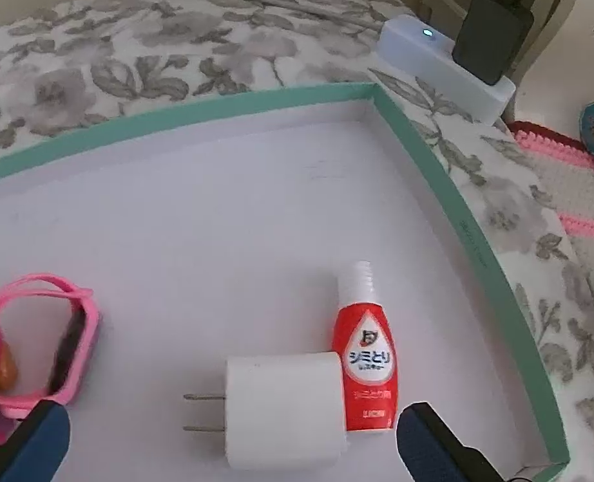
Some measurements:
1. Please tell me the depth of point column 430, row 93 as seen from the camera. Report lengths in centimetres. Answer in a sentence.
From the viewpoint of this photo, point column 430, row 93 is 28.3cm away.
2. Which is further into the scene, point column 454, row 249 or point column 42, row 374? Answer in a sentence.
Of the pair point column 454, row 249 and point column 42, row 374, the one farther out is point column 454, row 249.
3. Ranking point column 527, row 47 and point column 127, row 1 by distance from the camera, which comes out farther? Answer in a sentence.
Ranking point column 527, row 47 and point column 127, row 1 by depth, the farther comes out as point column 127, row 1.
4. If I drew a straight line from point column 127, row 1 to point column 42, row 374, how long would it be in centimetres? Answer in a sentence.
The distance of point column 127, row 1 from point column 42, row 374 is about 36.1cm.
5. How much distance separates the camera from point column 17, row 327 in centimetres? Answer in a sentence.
The camera sees point column 17, row 327 at a depth of 14.7cm.
